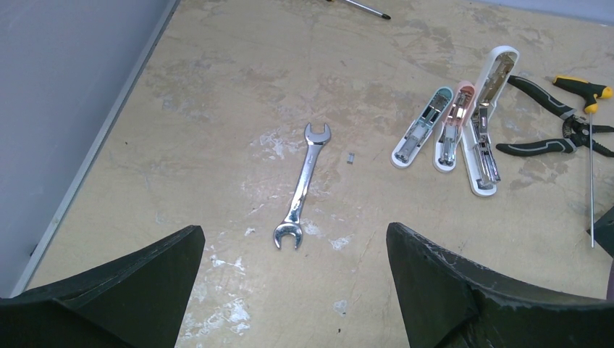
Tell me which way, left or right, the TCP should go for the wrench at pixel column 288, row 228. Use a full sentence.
The side of the gripper that the wrench at pixel column 288, row 228 is on is the left.

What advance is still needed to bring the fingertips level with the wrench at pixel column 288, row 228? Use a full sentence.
Counting only the direction the gripper points, the wrench at pixel column 288, row 228 is ahead of the jaw tips by 12.1 centimetres.

